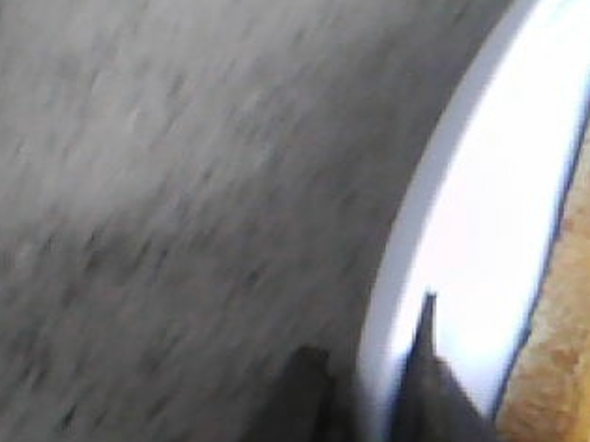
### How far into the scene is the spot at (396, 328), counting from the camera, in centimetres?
11.0 centimetres, roughly.

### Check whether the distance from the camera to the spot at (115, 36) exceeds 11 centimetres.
Yep

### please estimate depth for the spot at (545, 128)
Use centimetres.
16.0 centimetres, roughly.

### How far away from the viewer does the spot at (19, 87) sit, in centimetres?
Depth: 17.4 centimetres.

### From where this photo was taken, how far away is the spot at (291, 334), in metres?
Approximately 0.188 metres.

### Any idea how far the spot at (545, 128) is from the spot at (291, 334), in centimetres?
Somewhere around 6.7 centimetres.

